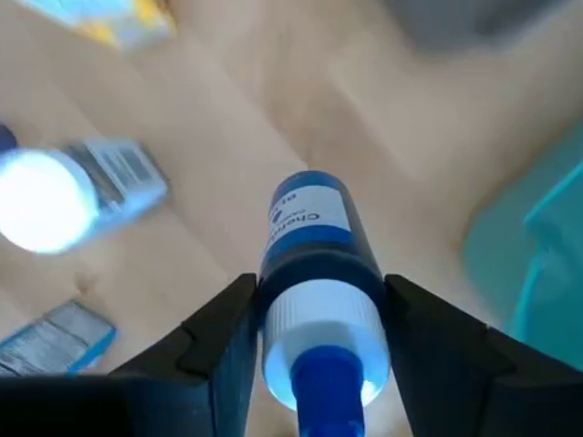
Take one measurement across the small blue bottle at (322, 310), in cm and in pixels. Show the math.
Actual span ≈ 2.5 cm
Opposite edges: (261, 315), (375, 307)
Span in the image = √((375 - 261)² + (315 - 307)²) = 114 px
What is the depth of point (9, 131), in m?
0.28
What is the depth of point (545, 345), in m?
0.28
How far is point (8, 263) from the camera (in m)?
0.29
